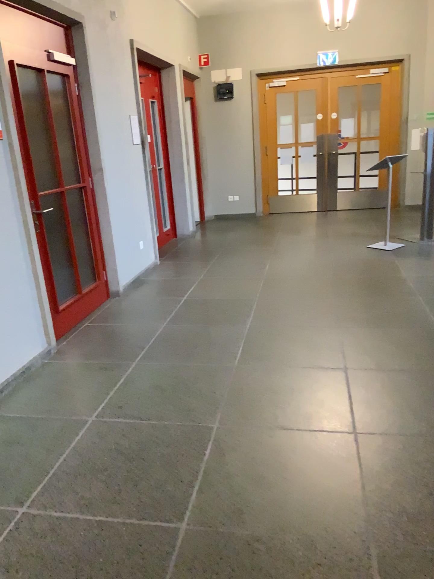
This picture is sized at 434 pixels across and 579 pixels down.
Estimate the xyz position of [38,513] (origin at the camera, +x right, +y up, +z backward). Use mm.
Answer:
(-720, -932, -1944)

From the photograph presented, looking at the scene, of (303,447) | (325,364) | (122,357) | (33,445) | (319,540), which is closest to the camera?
(319,540)

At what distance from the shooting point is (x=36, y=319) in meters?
3.26

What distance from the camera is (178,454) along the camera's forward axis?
7.41ft

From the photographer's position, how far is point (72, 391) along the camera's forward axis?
2.91 m

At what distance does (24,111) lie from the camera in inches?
125

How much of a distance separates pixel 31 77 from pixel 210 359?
89.5 inches

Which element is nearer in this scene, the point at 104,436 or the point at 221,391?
the point at 104,436

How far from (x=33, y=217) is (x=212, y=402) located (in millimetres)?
1731

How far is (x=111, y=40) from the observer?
459cm

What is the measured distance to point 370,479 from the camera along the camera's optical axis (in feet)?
6.59

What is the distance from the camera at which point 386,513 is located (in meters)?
1.83

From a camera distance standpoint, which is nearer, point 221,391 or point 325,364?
point 221,391

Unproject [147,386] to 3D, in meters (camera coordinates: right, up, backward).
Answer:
(-0.42, -0.63, -2.90)

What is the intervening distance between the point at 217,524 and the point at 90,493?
1.90 feet

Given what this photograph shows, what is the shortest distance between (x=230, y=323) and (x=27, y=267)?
1.56m

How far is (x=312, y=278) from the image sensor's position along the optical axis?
188 inches

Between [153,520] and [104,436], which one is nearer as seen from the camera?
[153,520]

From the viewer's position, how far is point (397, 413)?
2.45m

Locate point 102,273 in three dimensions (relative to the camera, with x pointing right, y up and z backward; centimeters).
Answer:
(-107, 9, -448)

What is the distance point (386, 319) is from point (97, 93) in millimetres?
3186

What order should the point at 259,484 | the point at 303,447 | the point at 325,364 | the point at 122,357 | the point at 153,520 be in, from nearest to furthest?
1. the point at 153,520
2. the point at 259,484
3. the point at 303,447
4. the point at 325,364
5. the point at 122,357

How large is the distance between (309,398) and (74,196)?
8.40 feet
